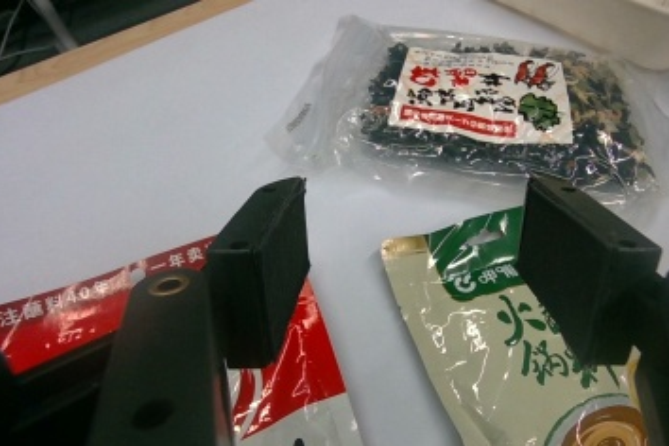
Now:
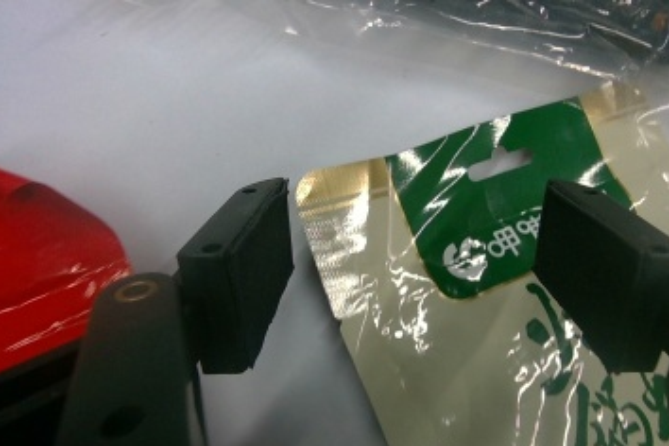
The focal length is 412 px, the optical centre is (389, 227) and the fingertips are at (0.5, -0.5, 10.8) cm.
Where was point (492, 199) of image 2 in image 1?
[482, 254]
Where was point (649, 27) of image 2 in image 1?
[563, 168]
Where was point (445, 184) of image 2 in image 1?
[456, 246]
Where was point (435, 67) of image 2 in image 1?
[450, 192]
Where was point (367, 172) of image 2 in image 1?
[415, 240]
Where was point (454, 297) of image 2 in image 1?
[460, 300]
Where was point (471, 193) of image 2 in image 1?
[471, 251]
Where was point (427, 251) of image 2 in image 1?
[446, 280]
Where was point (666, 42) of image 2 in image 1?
[575, 175]
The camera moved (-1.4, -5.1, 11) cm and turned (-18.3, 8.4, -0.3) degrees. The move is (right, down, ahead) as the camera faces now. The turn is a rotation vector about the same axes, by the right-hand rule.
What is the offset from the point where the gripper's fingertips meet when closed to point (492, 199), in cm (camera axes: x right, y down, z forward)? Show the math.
Match in image 1: (482, 254)
Lens distortion: small
With the camera's turn undone = (482, 254) rotated by (18.3, -8.4, 0.3) degrees = (422, 121)
Parallax in y = 121 - 199 = -78 px
Pixels from centre = 121 - 227 = -106 px
Depth = (focal length * move down - pixels from centre * move ahead) / parallax = (412 * (-5.1) - (-106) * 11) / (-78) = (-2101.2 - (-1166)) / (-78) = -935.2 / (-78) = 12.0 cm
Right of the camera = (x - centre x) * depth / focal length = (492 - 389) * 12.0 / 412 = 3.0 cm
Down from the camera = (y - centre y) * depth / focal length = (199 - 227) * 12.0 / 412 = -0.8 cm
Offset = (right, down, depth) - fingertips = (3.0, -0.8, 12.0) - (0.5, -0.5, 10.8) = (2.5, -0.3, 1.2) cm
Is that point where the fingertips would close? maybe
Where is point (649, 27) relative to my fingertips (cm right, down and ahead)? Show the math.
Match in image 1: (563, 168)
Lens distortion: small
With the camera's turn undone = (563, 168) rotated by (18.3, -8.4, 0.3) degrees = (509, 30)
Parallax in x = 509 - 649 = -140 px
Pixels from centre = 509 - 389 = 120 px
Depth = (focal length * move right - pixels from centre * move ahead) / parallax = (412 * (-1.4) - 120 * 11) / (-140) = (-576.8 - 1320) / (-140) = -1896.8 / (-140) = 13.5 cm
Right of the camera ~ 8.6 cm
Down from the camera ~ -6.7 cm
Offset = (right, down, depth) - fingertips = (8.6, -6.7, 13.5) - (0.5, -0.5, 10.8) = (8.1, -6.2, 2.7) cm
Is that point where the fingertips would close? no
